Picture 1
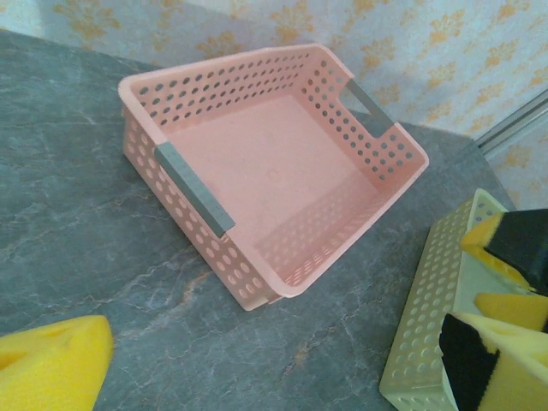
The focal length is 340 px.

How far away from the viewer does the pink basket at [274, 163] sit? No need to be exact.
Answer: 40 centimetres.
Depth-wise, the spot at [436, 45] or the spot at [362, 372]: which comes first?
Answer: The spot at [362, 372].
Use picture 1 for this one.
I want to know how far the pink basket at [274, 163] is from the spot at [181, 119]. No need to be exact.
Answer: 12 centimetres.
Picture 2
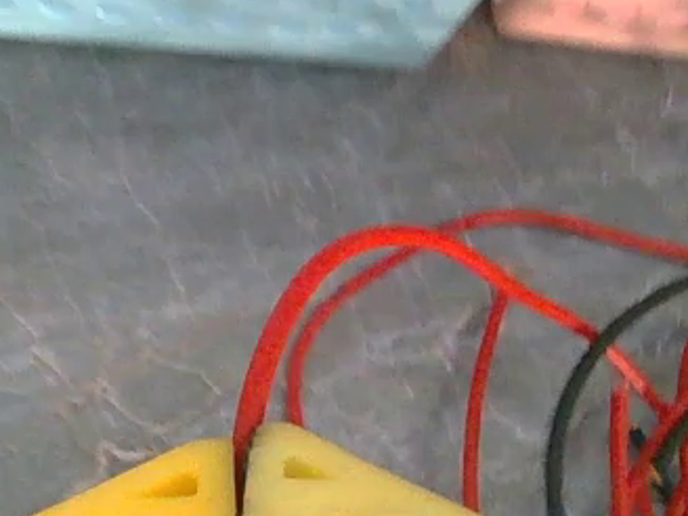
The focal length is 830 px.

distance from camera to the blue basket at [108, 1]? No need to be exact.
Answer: 19 centimetres.
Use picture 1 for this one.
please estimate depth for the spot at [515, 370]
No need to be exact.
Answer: 7 centimetres.
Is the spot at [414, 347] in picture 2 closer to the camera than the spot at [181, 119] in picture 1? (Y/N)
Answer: Y.
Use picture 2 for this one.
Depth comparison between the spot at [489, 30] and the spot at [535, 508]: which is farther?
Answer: The spot at [489, 30].
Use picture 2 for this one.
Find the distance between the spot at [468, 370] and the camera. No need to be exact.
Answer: 22 centimetres.
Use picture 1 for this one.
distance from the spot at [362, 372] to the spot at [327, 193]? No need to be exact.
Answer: 20 centimetres.
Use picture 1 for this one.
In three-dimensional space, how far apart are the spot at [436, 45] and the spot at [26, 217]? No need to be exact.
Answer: 54 centimetres.
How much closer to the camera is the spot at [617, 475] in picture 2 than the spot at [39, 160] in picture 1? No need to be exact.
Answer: 6 centimetres.
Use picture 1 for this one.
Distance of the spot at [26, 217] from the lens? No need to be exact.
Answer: 25 centimetres.
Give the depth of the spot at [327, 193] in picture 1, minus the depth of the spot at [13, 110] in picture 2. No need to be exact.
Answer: 20 centimetres.
